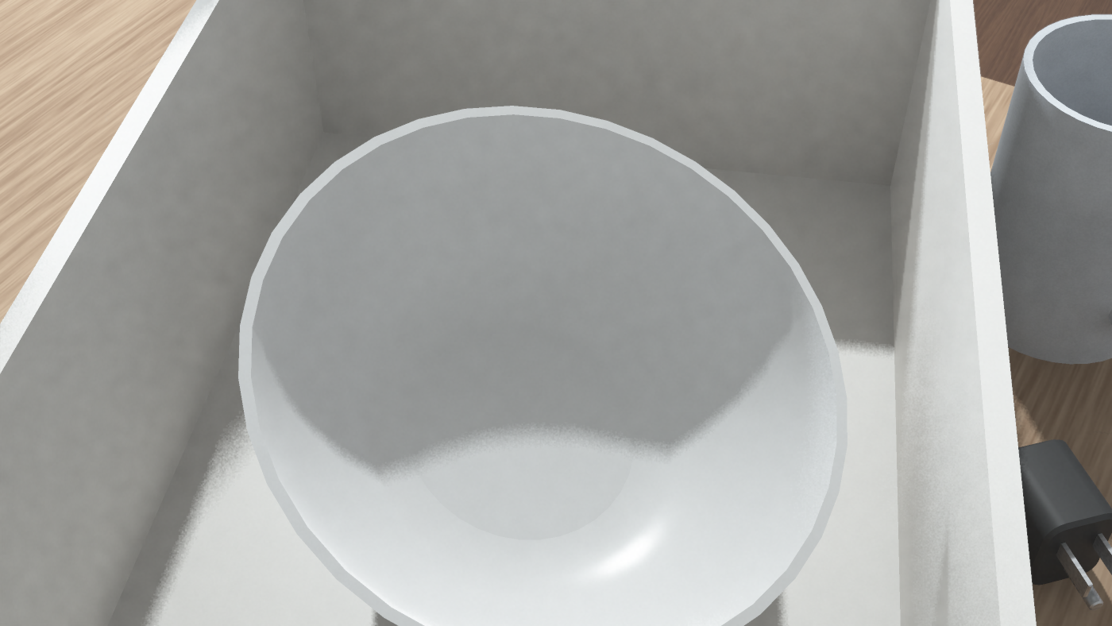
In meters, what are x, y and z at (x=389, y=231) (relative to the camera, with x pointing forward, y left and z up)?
(0.393, 0.047, 0.023)

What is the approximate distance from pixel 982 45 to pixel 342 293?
149.3 cm

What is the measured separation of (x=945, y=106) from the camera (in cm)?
45.6

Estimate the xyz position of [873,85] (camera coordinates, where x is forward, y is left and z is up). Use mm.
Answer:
(550, -125, 90)

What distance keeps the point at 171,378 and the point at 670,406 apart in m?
0.17

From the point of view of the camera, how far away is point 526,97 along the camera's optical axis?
0.58 meters

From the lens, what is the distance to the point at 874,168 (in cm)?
57.8

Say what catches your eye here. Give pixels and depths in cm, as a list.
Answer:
- bowl (541, 380): 40.4 cm

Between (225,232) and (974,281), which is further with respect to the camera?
(225,232)

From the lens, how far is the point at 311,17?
568mm

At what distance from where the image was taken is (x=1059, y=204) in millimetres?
471

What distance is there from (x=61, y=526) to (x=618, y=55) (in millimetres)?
284

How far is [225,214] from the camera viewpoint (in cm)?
50.0

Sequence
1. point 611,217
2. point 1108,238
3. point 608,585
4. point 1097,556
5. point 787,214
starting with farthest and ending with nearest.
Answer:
point 787,214 > point 1108,238 > point 1097,556 > point 611,217 > point 608,585

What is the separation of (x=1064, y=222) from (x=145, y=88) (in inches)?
12.07

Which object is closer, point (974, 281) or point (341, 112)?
point (974, 281)

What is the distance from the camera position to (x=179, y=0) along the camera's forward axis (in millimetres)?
690

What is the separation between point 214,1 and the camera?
0.47 m
